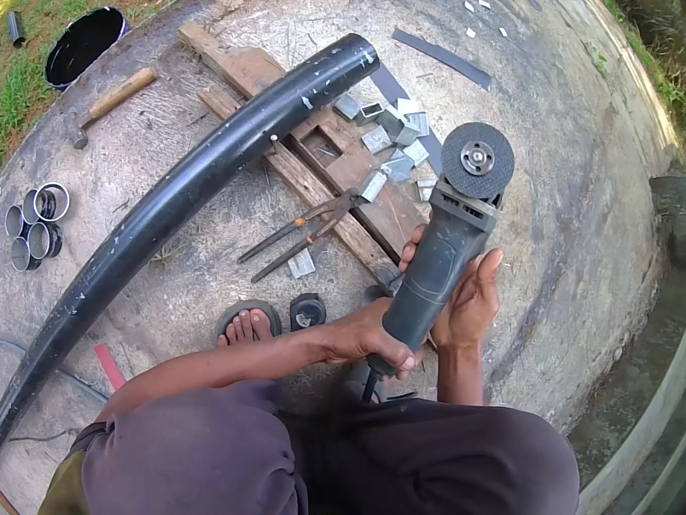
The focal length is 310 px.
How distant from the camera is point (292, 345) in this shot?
31.3 centimetres

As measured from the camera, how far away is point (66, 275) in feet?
1.345

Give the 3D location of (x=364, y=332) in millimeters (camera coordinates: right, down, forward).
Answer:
(22, 73, 299)

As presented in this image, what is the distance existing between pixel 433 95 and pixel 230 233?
1.474ft

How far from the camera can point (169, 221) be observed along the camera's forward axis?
13.81 inches

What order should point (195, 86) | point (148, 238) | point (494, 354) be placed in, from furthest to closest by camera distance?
1. point (494, 354)
2. point (195, 86)
3. point (148, 238)

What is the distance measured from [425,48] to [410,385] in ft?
2.134

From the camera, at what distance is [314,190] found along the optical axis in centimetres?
44.5

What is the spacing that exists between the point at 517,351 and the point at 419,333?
42.2 cm

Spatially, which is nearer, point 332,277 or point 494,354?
point 332,277

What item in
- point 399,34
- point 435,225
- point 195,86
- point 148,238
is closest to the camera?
point 435,225

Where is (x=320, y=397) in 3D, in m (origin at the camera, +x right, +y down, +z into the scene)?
(-0.034, 0.251, 0.519)

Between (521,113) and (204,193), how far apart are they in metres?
0.645

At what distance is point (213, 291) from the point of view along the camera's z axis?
47.7cm

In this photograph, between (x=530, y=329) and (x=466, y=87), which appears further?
(x=530, y=329)

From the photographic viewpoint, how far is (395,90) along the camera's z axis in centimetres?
50.5

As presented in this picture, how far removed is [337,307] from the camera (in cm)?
51.3

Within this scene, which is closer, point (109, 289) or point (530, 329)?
point (109, 289)

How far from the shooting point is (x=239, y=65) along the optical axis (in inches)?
15.88

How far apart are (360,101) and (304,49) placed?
144 mm

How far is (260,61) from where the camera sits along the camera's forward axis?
16.03 inches

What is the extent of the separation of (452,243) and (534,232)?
0.426 meters

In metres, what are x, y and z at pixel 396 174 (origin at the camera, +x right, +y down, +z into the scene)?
(0.086, -0.129, 0.474)
